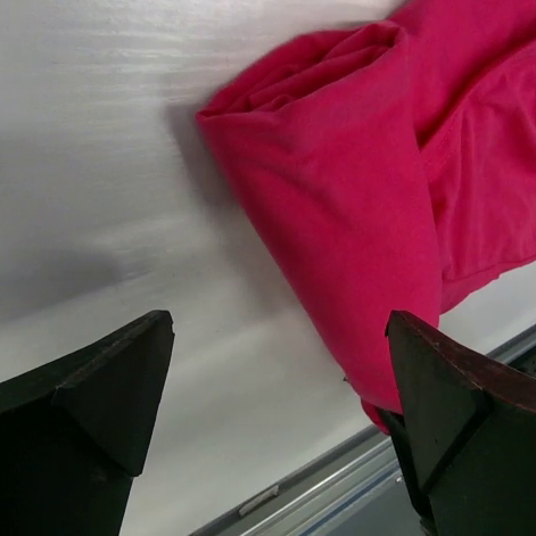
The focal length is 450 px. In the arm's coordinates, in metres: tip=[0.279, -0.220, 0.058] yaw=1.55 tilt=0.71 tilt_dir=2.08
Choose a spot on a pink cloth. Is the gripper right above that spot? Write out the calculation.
Pink cloth: pixel (405, 155)
Spot straight below the gripper: (213, 261)
Offset right in the image ≈ 0.076 m
Offset up in the image ≈ 0.037 m
Image right, in the arm's axes = (cos(yaw), sin(yaw)) = (cos(1.55), sin(1.55)) = (0.021, 1.000)
Image up, in the arm's axes = (-sin(yaw), cos(yaw)) = (-1.000, 0.021)
Move = offset right × image right + offset up × image up = 0.076 × (0.021, 1.000) + 0.037 × (-1.000, 0.021) = (-0.035, 0.077) m
Target = tip + move = (0.279, -0.220) + (-0.035, 0.077) = (0.244, -0.143) m
Length of the move = √((-0.035)² + 0.077²) = 0.085 m
Lined up (within 0.02 m)? 0.085 ≥ 0.02, so no
